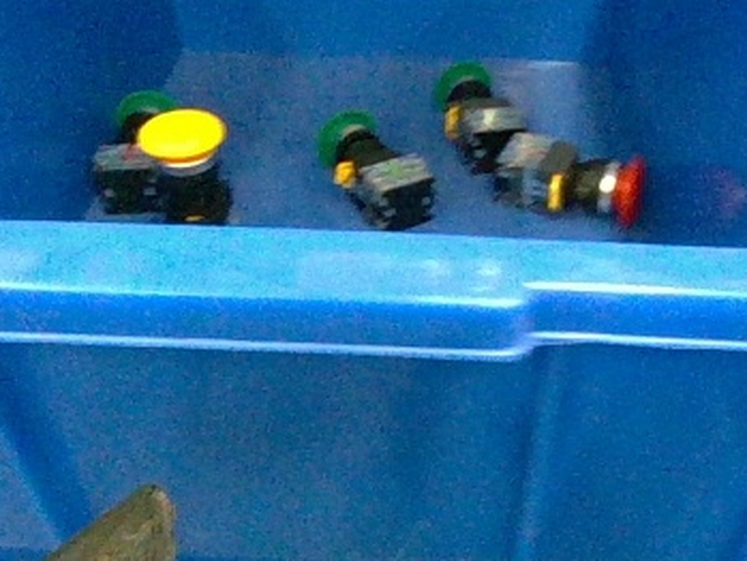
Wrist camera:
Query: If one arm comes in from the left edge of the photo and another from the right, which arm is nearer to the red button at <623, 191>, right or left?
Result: Right
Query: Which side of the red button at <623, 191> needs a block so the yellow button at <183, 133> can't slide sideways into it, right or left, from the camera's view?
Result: Left
